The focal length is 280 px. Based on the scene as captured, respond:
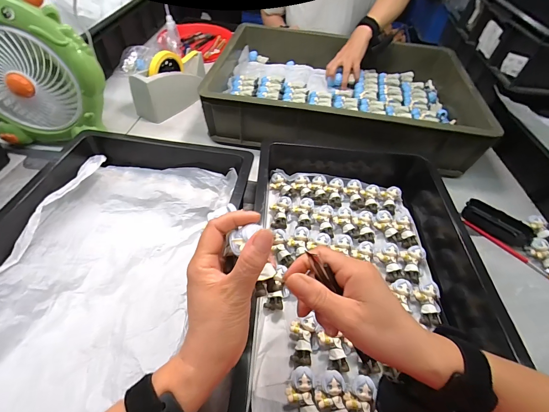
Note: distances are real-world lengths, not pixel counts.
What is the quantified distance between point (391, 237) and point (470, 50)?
623 mm

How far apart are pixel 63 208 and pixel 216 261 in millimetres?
334

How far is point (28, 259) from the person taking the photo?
36.0cm

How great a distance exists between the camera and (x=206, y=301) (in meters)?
0.21

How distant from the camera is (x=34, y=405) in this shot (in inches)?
10.56

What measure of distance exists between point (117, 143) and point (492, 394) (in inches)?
22.91

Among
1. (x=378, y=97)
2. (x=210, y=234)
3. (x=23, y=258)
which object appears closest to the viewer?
(x=210, y=234)

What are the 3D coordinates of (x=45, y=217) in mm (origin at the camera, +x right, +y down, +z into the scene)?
(-326, 16, 404)

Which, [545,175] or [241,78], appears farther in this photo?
[241,78]

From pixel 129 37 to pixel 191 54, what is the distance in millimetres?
266

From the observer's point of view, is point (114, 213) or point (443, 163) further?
point (443, 163)

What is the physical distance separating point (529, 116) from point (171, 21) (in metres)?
0.92

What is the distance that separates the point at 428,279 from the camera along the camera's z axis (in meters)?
0.43

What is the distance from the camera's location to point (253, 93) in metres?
0.66

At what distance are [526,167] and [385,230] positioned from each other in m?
0.30

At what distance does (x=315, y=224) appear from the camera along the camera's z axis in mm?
487

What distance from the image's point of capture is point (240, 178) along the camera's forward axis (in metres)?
0.43

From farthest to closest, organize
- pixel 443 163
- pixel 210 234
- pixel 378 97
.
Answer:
pixel 378 97
pixel 443 163
pixel 210 234

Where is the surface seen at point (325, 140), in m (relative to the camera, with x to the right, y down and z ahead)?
(0.108, -0.136, 0.593)

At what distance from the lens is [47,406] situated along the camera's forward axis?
26.8 cm

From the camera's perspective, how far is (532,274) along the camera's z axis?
0.43 meters

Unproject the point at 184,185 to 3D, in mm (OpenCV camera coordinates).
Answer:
(-154, -35, 484)
